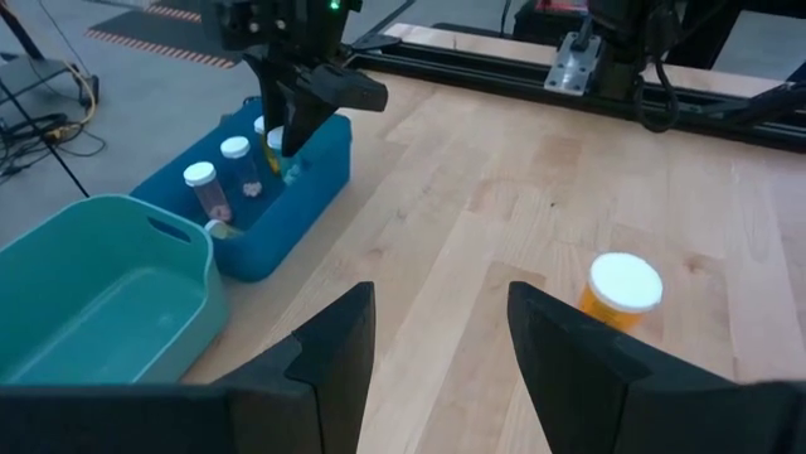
**A horizontal line sweeps up the photo from the bottom edge. Which of the white cap at (625,281) or the bottle at (236,153) does it touch first?**
the white cap

**A lid slides in horizontally and hides the bottle at (236,153) only after hiding the white cap at (625,281). From which side of the image does it enter: right or left?**
right

**Is a left pan the correct fix for the teal bin at (113,303) being off-centre?**
yes

